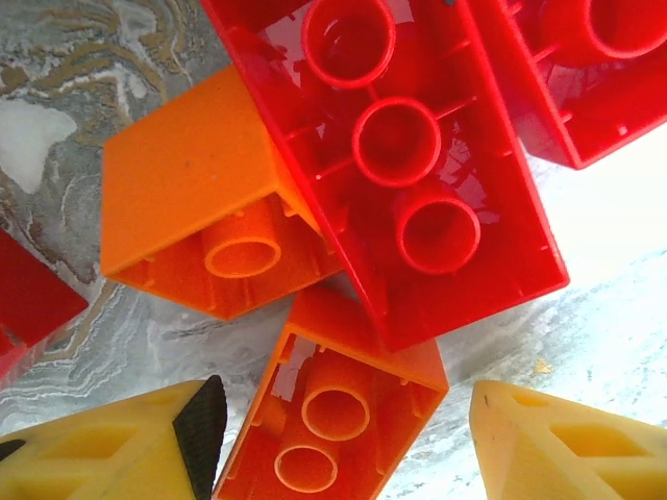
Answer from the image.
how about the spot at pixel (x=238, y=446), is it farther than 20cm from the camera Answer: No.
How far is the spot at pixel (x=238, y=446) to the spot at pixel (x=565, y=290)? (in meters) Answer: From the spot at pixel (x=238, y=446) to the spot at pixel (x=565, y=290) it is 0.077m.
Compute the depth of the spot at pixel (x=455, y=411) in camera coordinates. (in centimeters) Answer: The z-distance from the camera to the spot at pixel (x=455, y=411) is 10.2cm.
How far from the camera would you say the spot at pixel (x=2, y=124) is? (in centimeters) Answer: In camera coordinates, the spot at pixel (x=2, y=124) has a depth of 8.6cm.
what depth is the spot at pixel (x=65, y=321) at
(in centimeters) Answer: The spot at pixel (x=65, y=321) is at a depth of 9.2cm.
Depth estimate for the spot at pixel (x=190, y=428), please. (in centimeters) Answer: The camera is separated from the spot at pixel (x=190, y=428) by 7.6cm.
